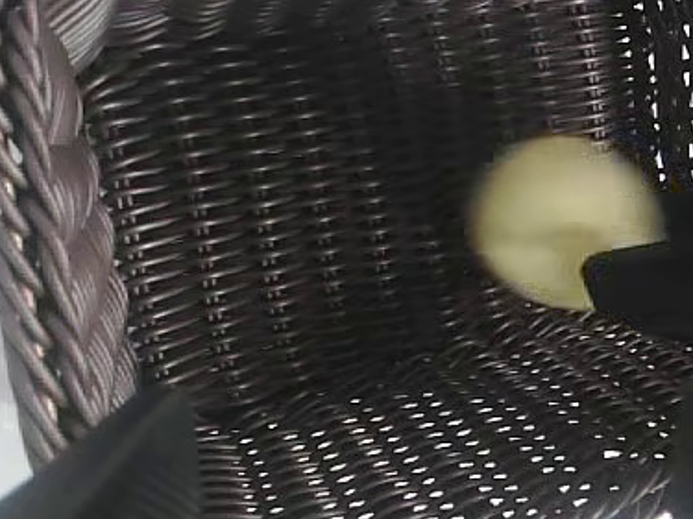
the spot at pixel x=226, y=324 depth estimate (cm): 30.5
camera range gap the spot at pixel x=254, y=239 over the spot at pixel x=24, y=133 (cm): 11.5
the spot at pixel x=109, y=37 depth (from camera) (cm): 27.6
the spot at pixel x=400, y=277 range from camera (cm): 32.9
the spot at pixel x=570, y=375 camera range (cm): 31.5
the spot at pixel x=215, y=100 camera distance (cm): 29.7
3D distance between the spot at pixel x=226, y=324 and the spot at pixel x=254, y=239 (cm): 2.8
